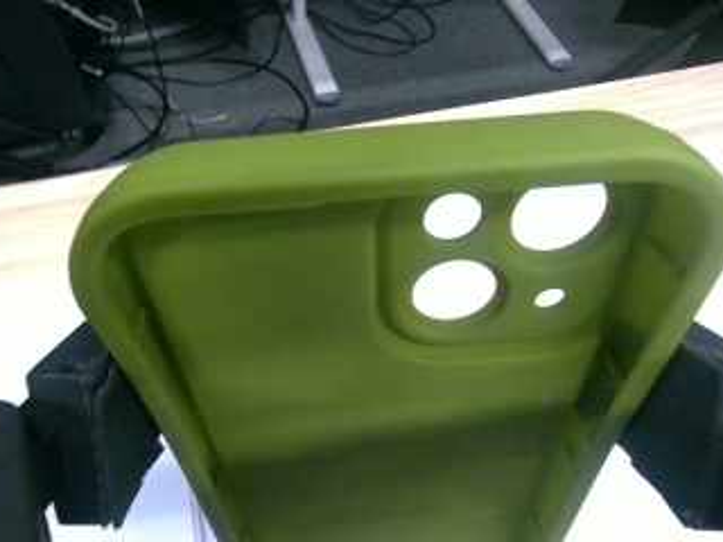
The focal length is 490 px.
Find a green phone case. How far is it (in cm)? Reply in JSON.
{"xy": [353, 373], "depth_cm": 7.9}
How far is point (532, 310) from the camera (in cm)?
7.4
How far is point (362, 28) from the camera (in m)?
1.572
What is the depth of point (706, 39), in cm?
125.7
